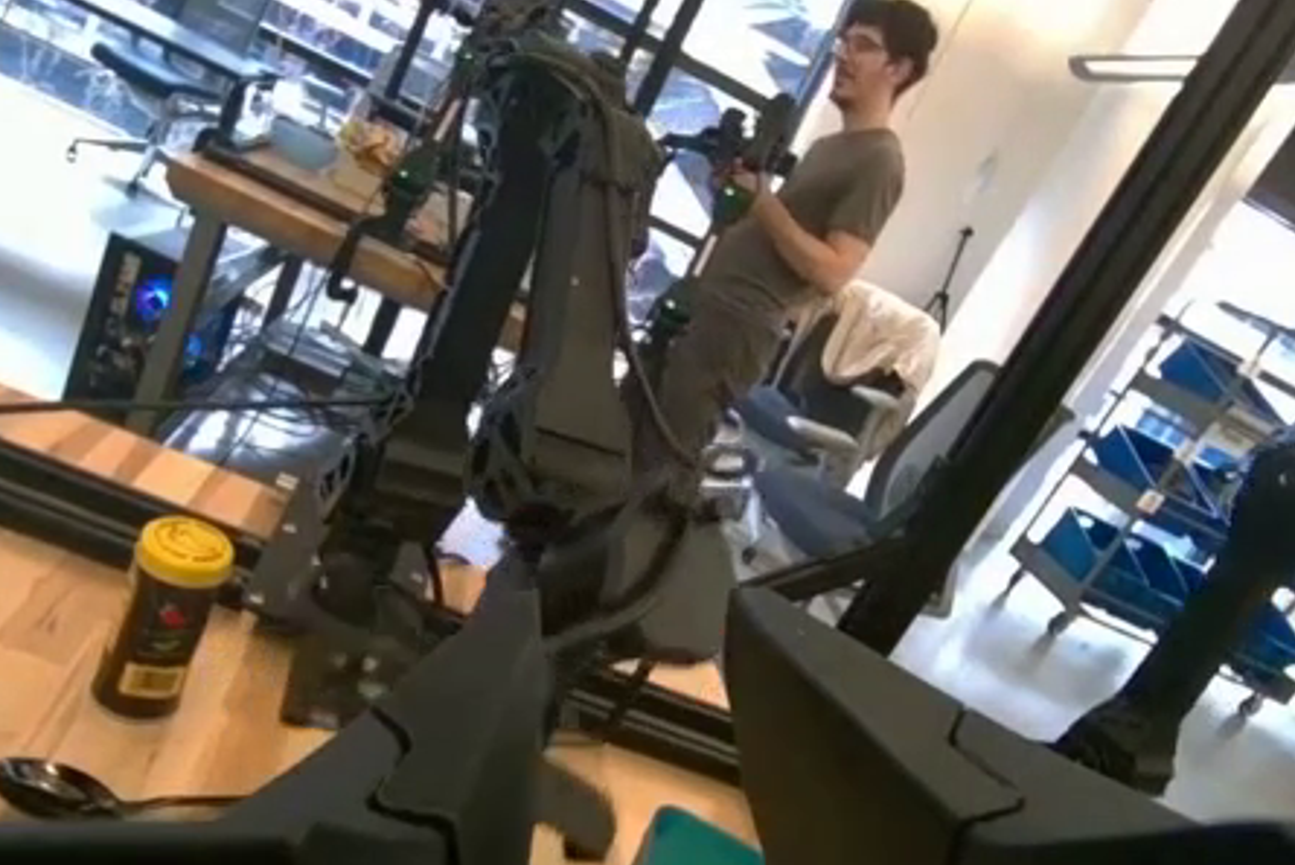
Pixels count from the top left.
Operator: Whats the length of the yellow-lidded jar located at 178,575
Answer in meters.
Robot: 0.114 meters
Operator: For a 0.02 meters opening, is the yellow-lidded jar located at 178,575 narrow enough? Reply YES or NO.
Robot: NO
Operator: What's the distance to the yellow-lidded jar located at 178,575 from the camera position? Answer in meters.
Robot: 0.494 meters
